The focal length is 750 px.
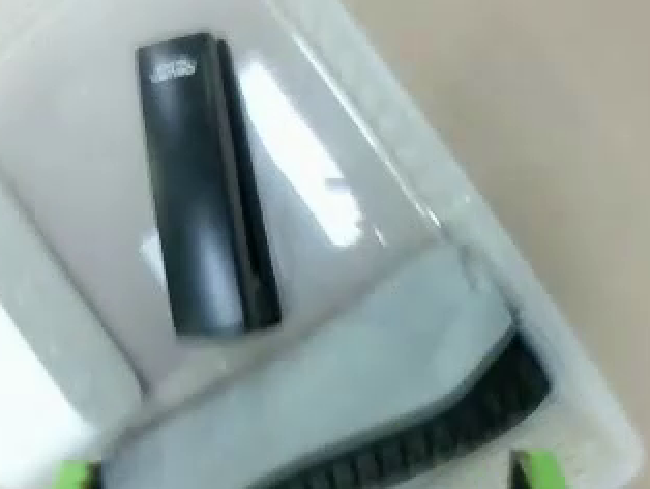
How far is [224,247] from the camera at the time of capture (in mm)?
264

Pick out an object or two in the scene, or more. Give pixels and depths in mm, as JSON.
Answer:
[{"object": "stapler", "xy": [208, 189], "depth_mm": 263}]

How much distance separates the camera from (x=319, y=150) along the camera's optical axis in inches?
11.88

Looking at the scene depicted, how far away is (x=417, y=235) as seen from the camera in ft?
0.990

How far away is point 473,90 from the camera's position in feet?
0.971

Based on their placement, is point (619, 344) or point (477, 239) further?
point (619, 344)

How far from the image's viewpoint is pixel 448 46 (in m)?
0.295

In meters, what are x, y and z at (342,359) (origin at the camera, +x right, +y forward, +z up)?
(0.006, 0.244, -0.038)

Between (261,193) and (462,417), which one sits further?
(261,193)

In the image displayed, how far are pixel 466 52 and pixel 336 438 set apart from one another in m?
0.164

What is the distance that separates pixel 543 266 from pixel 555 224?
1.8 centimetres

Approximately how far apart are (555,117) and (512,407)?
0.434 feet

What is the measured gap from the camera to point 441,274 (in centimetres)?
24.3

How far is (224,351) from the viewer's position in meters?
0.312

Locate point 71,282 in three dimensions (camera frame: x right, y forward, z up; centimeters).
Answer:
(-11.1, 31.4, -1.7)

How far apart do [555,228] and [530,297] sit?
0.267 ft

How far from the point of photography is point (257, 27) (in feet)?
0.975
